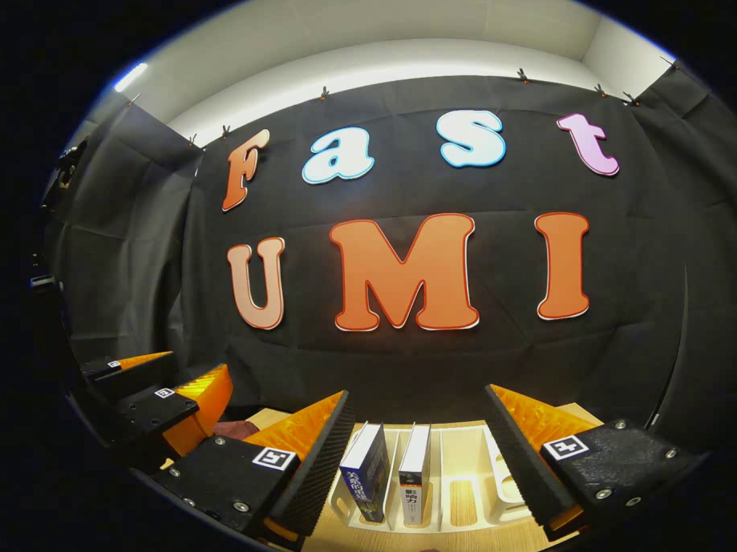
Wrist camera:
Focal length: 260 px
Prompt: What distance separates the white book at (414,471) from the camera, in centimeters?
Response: approx. 28.0 cm

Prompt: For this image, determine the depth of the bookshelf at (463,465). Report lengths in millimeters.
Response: approx. 329 mm

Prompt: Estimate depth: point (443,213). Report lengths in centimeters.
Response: approx. 54.2 cm

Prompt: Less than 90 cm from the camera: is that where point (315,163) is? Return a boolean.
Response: true

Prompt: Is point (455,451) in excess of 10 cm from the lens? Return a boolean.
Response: true

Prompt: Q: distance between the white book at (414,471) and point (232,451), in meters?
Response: approx. 0.355 m

